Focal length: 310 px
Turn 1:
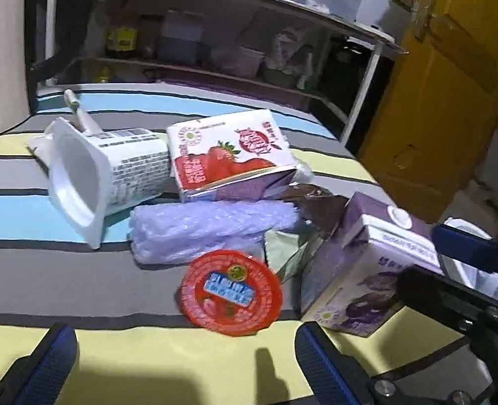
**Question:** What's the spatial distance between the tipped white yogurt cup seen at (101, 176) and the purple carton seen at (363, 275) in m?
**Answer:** 0.137

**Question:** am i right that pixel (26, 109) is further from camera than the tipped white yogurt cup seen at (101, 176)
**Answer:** yes

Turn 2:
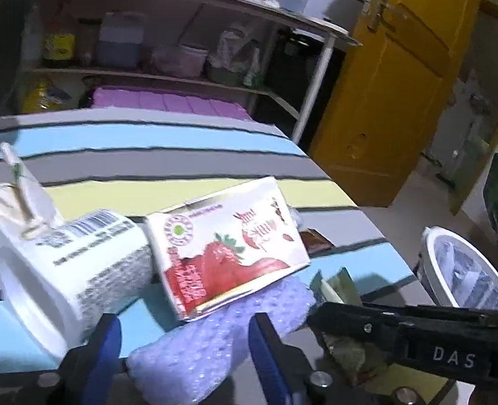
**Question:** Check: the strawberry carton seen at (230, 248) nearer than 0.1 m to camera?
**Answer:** no

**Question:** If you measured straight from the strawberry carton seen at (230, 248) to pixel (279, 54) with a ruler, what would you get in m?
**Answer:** 1.253

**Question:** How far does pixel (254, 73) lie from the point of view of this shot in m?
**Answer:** 1.148

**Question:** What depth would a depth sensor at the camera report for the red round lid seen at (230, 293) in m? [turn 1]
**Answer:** 0.132

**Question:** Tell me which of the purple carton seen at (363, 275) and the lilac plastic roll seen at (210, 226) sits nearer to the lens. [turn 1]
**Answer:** purple carton

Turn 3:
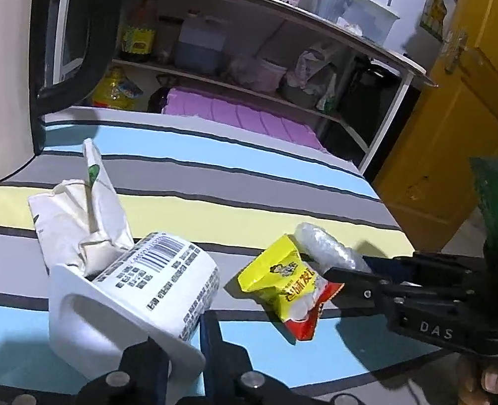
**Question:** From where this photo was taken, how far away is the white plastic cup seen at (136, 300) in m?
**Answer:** 0.091

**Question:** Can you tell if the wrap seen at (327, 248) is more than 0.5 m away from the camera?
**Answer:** no

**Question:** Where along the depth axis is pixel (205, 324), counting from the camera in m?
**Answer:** 0.104

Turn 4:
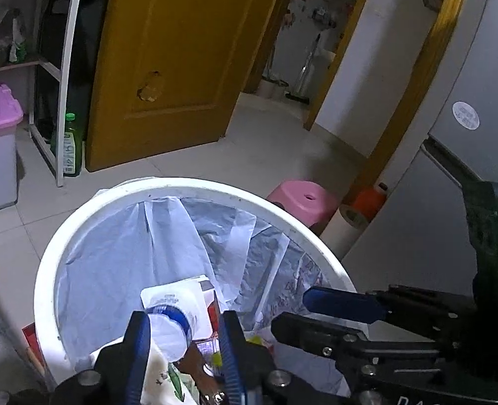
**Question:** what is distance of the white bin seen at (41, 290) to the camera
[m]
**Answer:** 0.137

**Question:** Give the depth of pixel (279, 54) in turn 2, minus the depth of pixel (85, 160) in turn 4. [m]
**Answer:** 0.162

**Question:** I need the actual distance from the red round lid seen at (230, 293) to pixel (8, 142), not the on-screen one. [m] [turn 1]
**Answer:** 0.248

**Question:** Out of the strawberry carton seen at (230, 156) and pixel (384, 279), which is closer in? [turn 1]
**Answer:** pixel (384, 279)

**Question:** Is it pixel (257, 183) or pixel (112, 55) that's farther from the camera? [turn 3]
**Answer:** pixel (257, 183)

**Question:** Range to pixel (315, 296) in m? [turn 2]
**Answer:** 0.192

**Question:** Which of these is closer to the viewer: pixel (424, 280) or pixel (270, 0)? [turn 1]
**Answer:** pixel (424, 280)

